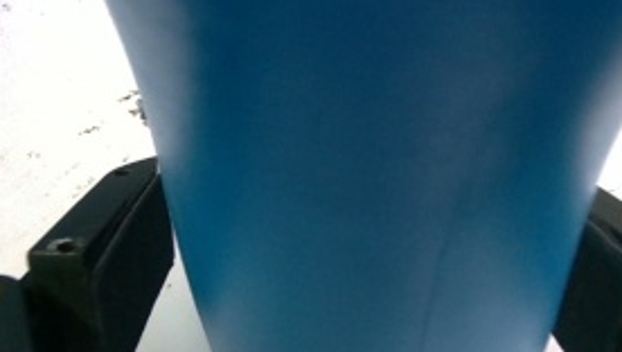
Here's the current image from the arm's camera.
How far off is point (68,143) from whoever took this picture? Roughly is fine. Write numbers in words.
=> Twenty centimetres.
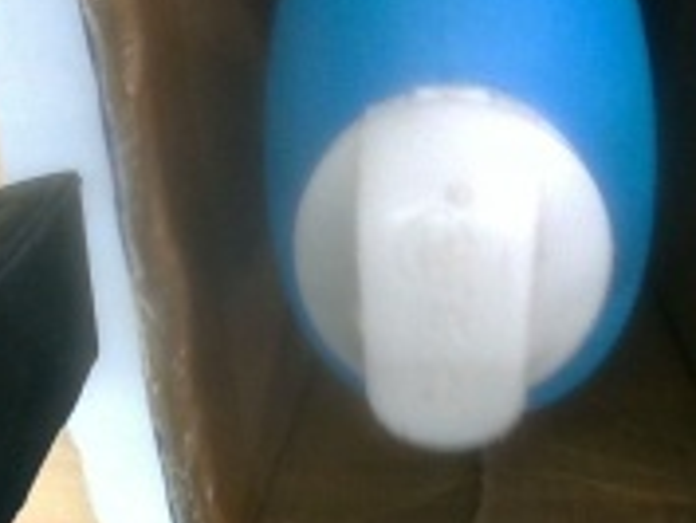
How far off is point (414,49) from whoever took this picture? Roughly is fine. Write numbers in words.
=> Seven centimetres.
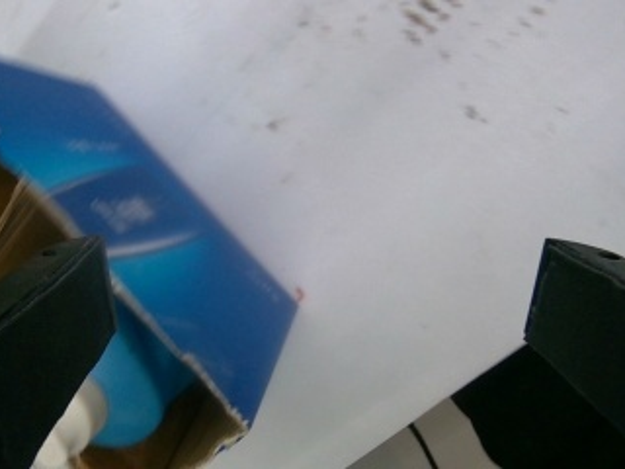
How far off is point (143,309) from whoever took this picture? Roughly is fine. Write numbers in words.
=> Nineteen centimetres.
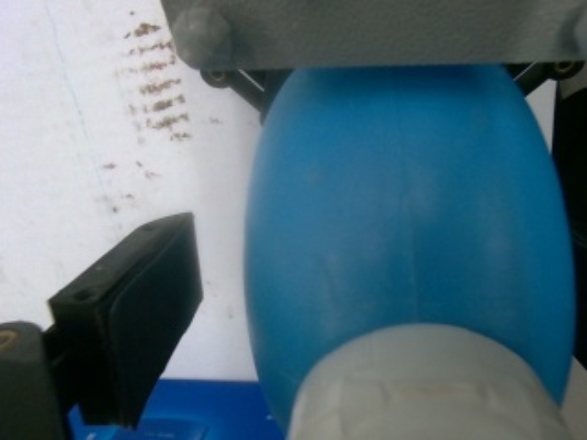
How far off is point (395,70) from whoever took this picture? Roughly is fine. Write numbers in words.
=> Seven centimetres.
